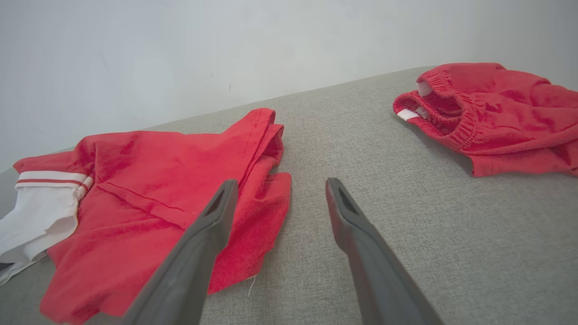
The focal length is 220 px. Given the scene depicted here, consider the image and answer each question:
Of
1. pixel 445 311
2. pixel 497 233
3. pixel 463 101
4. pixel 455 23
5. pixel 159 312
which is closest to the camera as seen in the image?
pixel 159 312

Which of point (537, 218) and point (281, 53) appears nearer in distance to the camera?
point (537, 218)

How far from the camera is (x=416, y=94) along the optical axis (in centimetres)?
23.9

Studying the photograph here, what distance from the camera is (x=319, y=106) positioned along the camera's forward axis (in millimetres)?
323

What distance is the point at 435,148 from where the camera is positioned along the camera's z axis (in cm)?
21.1

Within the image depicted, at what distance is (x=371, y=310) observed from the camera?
0.062 meters

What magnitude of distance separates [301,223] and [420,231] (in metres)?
0.086

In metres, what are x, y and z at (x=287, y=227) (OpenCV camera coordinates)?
(-0.001, 0.039, 0.178)

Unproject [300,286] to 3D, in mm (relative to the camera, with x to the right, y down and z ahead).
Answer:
(8, 71, 147)

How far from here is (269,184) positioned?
20.7 centimetres

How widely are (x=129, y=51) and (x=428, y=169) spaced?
62.4 centimetres

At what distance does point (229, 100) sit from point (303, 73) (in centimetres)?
19.7

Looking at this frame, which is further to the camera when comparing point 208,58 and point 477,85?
point 208,58

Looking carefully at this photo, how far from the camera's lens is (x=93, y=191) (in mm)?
224

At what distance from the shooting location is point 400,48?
1.662ft

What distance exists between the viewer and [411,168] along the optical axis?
198mm

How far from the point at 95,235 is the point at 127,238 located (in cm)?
2.6

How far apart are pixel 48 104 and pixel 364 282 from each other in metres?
0.822

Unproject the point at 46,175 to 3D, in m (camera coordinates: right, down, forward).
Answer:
(-0.259, -0.004, 0.224)

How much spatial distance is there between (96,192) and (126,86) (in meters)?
0.434

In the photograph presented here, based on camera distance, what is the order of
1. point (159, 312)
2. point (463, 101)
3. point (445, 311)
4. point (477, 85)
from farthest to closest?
point (477, 85) → point (463, 101) → point (445, 311) → point (159, 312)

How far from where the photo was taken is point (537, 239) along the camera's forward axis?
13.8 cm
